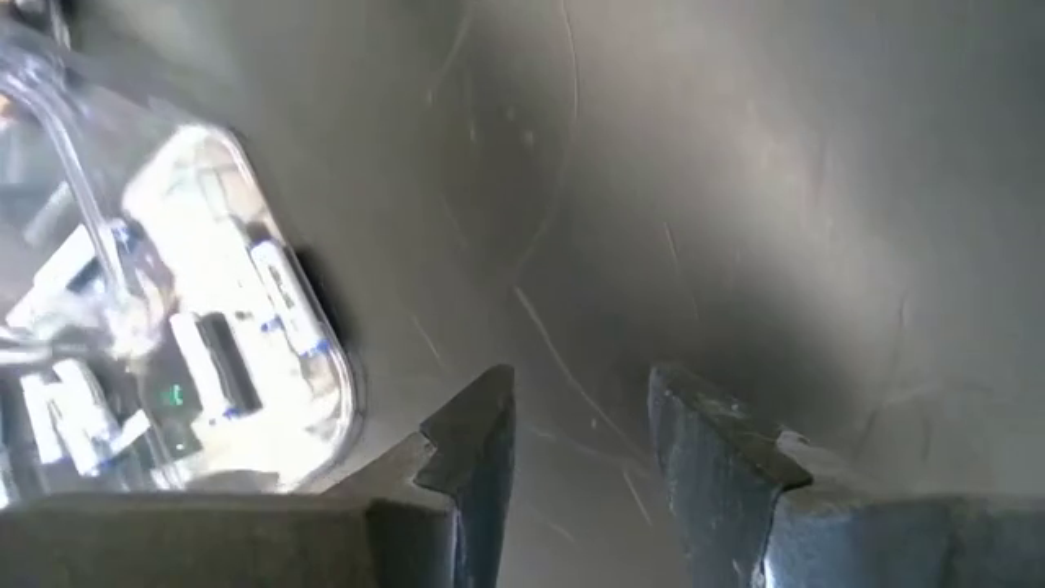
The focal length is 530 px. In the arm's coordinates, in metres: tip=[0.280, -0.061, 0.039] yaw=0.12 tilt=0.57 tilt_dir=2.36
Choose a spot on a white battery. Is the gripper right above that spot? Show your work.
White battery: at (306, 337)
Where the gripper would land: (622, 372)
Gap right in the picture ≈ -0.111 m
Gap up in the picture ≈ 0.010 m
Picture right, in the arm's axes = (cos(yaw), sin(yaw)) = (cos(0.12), sin(0.12)) = (0.993, 0.120)
Picture up, in the arm's axes = (-sin(yaw), cos(yaw)) = (-0.120, 0.993)
Move = gap right × picture right + gap up × picture up = -0.111 × (0.993, 0.120) + 0.010 × (-0.120, 0.993) = (-0.111, -0.003) m
Target = tip + move = (0.280, -0.061) + (-0.111, -0.003) = (0.169, -0.064) m
Length of the move = √((-0.111)² + (-0.003)²) = 0.111 m
Lined up (within 0.02 m)? 0.111 ≥ 0.02, so no
